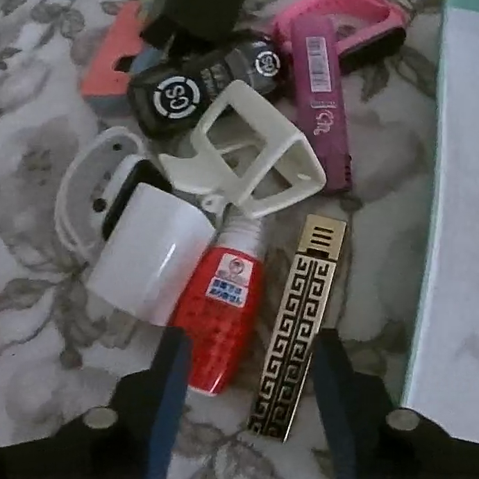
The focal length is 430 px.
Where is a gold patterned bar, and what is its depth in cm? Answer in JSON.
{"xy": [301, 309], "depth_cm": 14.3}
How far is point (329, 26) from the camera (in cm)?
17.4
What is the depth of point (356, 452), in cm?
7.2
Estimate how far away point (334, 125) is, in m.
0.17
